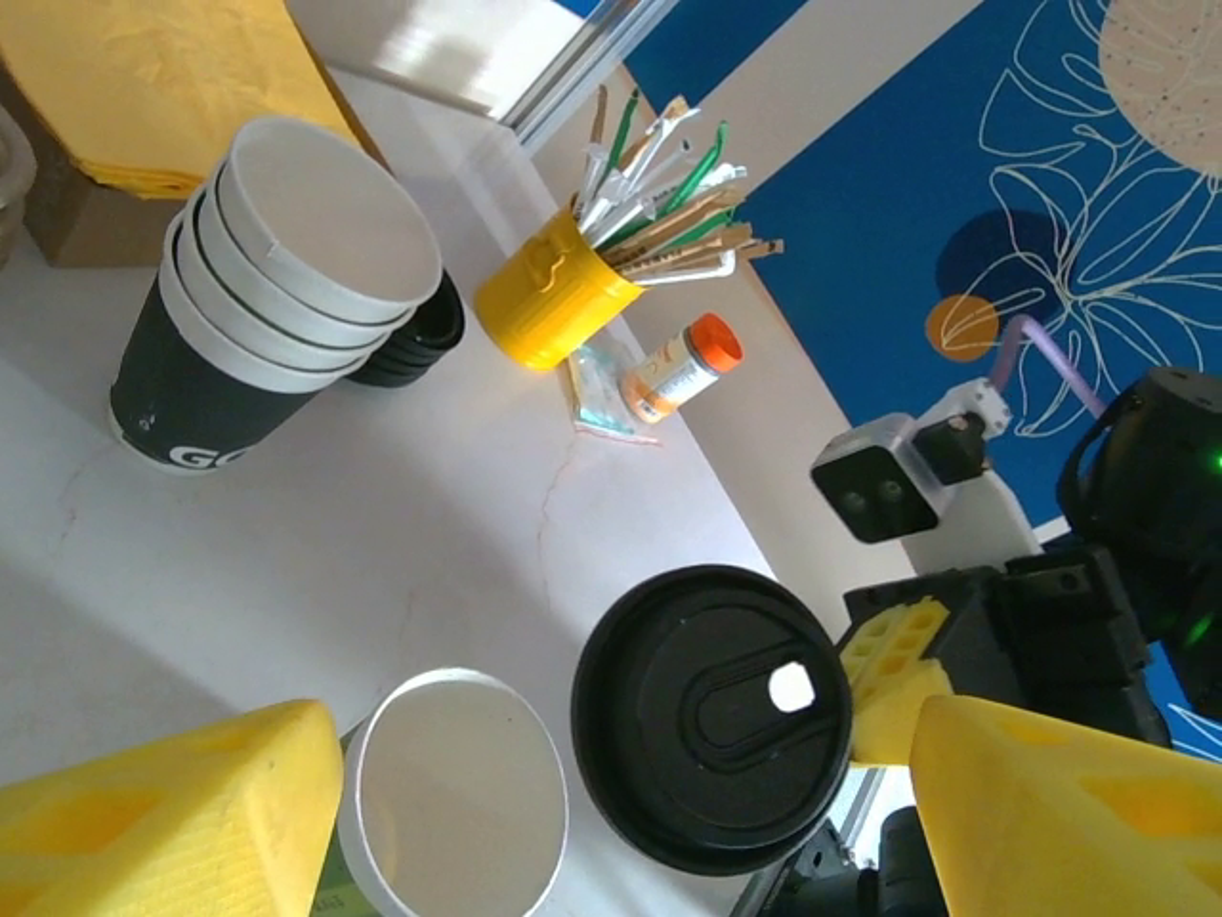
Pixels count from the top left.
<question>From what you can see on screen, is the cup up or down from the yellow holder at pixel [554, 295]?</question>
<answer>down</answer>
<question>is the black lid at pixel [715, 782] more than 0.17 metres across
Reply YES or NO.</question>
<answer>NO</answer>
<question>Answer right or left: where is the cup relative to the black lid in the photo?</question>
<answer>left</answer>
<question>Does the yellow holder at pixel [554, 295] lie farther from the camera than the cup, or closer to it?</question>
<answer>farther</answer>
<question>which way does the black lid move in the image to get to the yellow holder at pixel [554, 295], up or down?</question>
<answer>up</answer>
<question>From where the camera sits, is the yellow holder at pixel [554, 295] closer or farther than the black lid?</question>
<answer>farther</answer>
